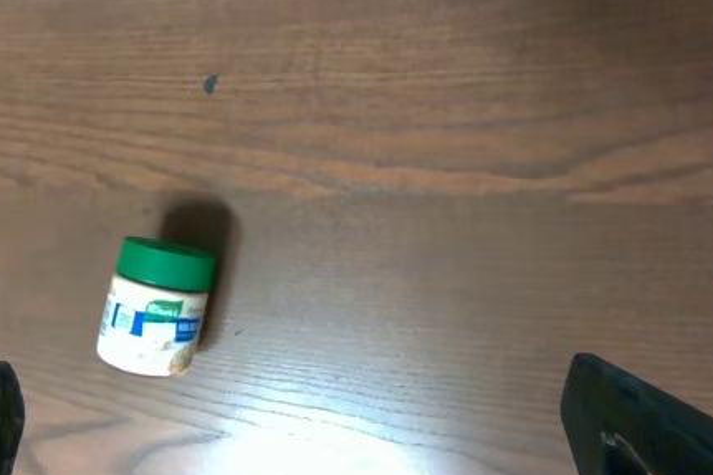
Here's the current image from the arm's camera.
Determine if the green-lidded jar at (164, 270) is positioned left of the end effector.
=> Yes
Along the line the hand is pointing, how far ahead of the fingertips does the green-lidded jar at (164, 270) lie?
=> 0.230 metres
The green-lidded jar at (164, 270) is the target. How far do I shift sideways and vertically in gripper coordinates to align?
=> 0.078 metres to the left and 0.110 metres down
